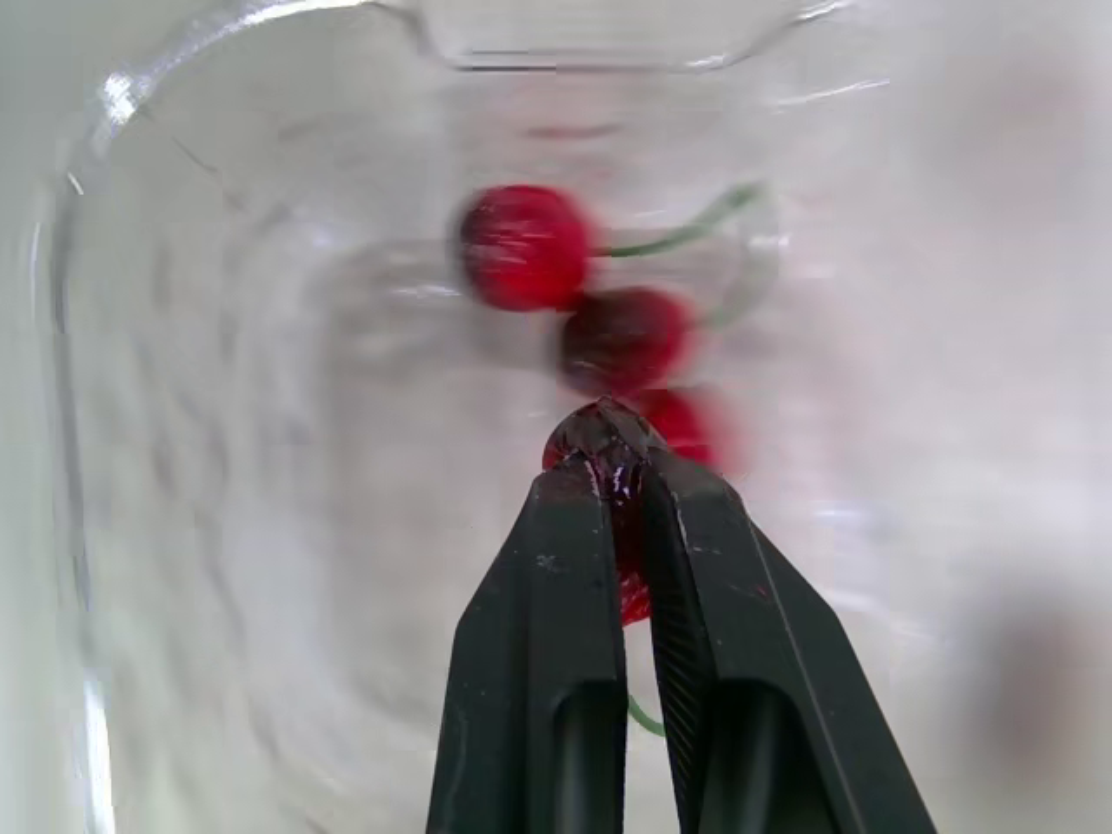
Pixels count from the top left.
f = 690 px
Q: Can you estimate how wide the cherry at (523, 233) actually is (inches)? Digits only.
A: 1.1
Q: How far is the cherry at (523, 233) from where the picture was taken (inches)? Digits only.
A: 5.5
